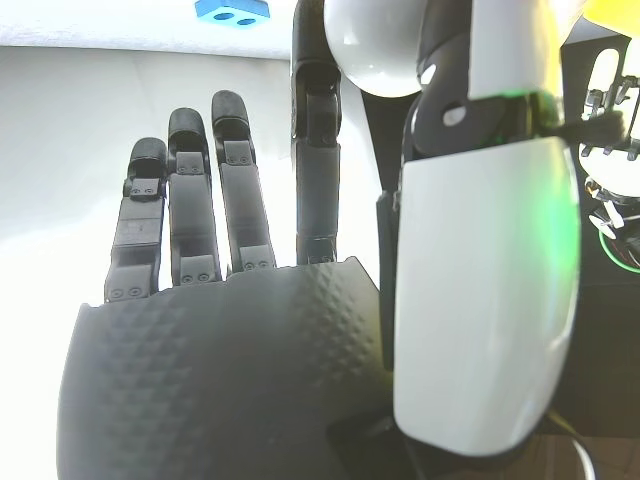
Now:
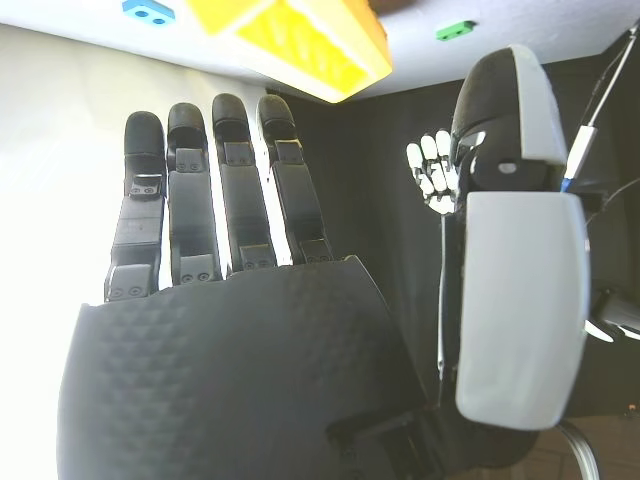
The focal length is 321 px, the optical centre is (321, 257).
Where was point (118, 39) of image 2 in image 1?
[189, 43]
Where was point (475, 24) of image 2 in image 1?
out of view
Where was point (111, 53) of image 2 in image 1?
[182, 60]
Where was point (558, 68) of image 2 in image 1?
out of view
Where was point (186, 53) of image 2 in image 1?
[268, 46]
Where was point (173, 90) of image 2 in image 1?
[254, 94]
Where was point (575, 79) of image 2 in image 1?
out of view
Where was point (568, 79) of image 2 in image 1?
out of view
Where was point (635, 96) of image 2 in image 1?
out of view
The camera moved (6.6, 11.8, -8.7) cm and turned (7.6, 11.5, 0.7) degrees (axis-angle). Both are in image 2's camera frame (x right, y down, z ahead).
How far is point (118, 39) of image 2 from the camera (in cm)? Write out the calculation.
In image 1: (189, 43)
Lens distortion: too large to triangulate
Depth ≈ 45.3 cm
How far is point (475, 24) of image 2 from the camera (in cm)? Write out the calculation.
In image 1: out of view, so can't triangulate
Depth ≈ 51.2 cm
